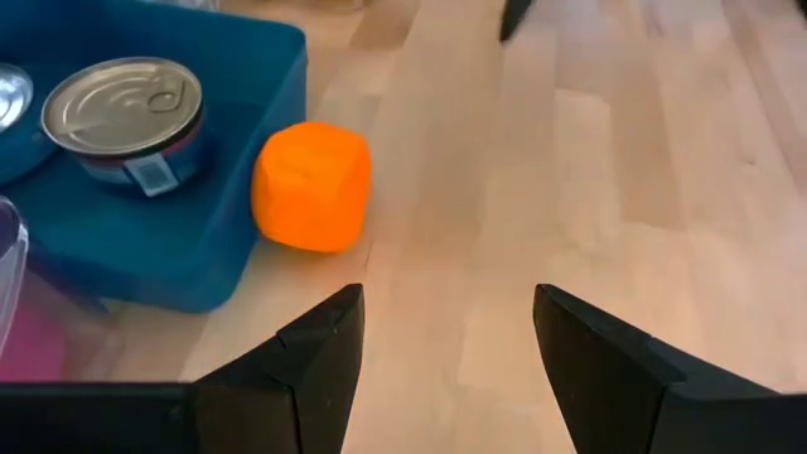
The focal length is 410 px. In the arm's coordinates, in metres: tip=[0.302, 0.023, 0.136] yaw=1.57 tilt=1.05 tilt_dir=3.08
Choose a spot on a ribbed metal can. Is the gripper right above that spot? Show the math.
Ribbed metal can: pixel (121, 116)
Where the gripper would land: (403, 425)
Offset right in the image ≈ -0.175 m
Offset up in the image ≈ 0.150 m
Image right, in the arm's axes = (cos(yaw), sin(yaw)) = (cos(1.57), sin(1.57)) = (0.001, 1.000)
Image up, in the arm's axes = (-sin(yaw), cos(yaw)) = (-1.000, 0.001)
Move = offset right × image right + offset up × image up = -0.175 × (0.001, 1.000) + 0.150 × (-1.000, 0.001) = (-0.150, -0.175) m
New position = tip + move = (0.302, 0.023) + (-0.150, -0.175) = (0.152, -0.152) m
Length of the move = √((-0.150)² + (-0.175)²) = 0.230 m
Lined up (within 0.02 m)? 0.230 ≥ 0.02, so no
